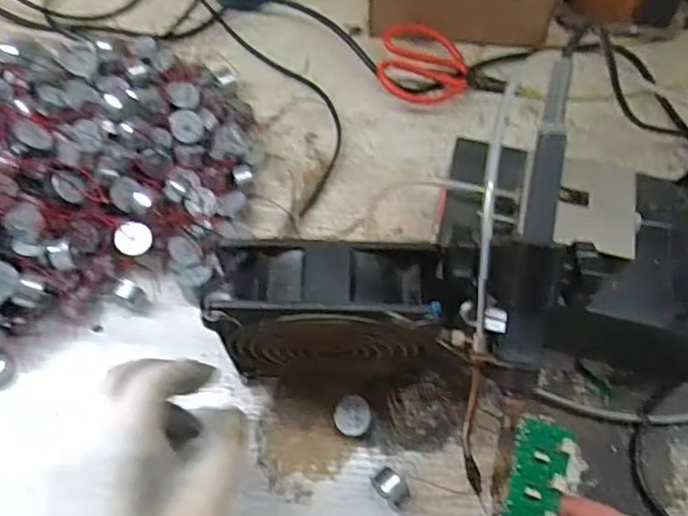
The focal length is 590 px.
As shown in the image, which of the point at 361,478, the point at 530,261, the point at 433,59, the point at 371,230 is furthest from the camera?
the point at 433,59

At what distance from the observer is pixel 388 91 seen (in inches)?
19.95

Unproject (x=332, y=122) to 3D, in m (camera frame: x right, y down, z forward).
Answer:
(-0.010, -0.114, 0.496)

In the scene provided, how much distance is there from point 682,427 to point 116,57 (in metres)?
0.505

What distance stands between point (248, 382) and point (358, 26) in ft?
1.129

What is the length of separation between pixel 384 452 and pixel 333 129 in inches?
10.35

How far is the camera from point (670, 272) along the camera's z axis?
1.179ft

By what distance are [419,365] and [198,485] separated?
17.1 centimetres

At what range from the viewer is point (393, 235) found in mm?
452

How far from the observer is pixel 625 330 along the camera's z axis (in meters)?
0.395

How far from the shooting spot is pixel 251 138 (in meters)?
0.471

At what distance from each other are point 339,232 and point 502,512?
22.5 centimetres

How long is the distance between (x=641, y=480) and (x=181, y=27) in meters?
0.501

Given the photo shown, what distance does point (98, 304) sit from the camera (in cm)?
41.1

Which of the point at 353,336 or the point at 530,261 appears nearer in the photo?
the point at 530,261

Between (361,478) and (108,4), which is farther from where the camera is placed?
(108,4)

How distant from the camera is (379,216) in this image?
18.06 inches

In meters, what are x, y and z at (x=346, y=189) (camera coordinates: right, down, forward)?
(0.002, -0.054, 0.466)

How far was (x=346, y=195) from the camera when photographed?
46.3cm

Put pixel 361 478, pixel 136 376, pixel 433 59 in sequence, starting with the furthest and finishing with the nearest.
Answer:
pixel 433 59
pixel 361 478
pixel 136 376

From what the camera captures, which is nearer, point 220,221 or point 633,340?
point 633,340

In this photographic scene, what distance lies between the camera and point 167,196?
16.60 inches

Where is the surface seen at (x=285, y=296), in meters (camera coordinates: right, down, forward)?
(-0.030, 0.020, 0.300)
